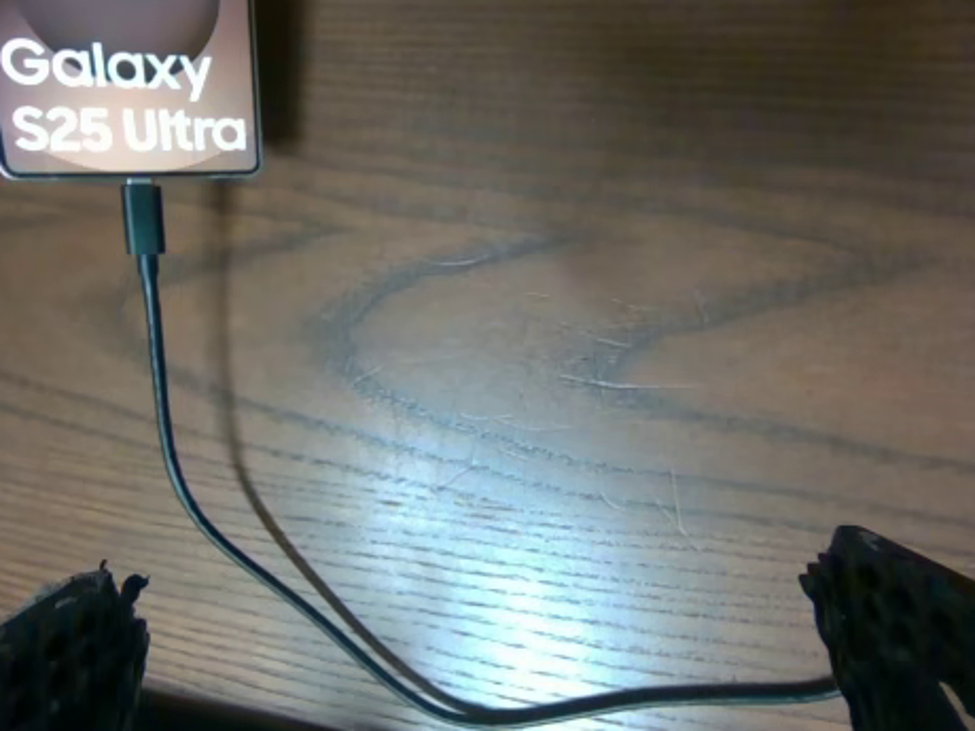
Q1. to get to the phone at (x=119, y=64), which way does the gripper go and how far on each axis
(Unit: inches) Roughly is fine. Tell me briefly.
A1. Should be 4 inches left, 3 inches up and 6 inches forward.

